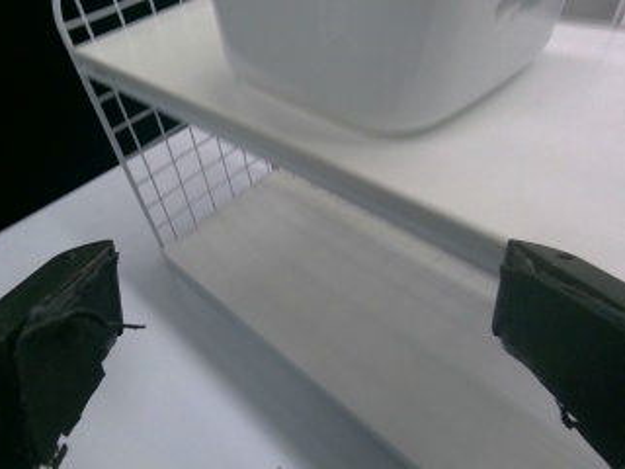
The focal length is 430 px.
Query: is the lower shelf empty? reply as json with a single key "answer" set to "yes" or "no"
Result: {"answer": "yes"}
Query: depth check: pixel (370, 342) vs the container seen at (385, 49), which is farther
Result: pixel (370, 342)
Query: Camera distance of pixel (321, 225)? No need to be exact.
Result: around 39 cm
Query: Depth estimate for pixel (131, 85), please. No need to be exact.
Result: around 23 cm
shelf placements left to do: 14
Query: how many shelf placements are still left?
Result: 14 placements left
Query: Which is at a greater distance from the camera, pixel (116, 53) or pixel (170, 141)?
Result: pixel (170, 141)
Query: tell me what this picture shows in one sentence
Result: a white two-level rack with wire mesh at its end stands on a pale surface, with a white container on the upper shelf and dark gripper fingers at both sides of the view.
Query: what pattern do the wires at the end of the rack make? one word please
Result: grid
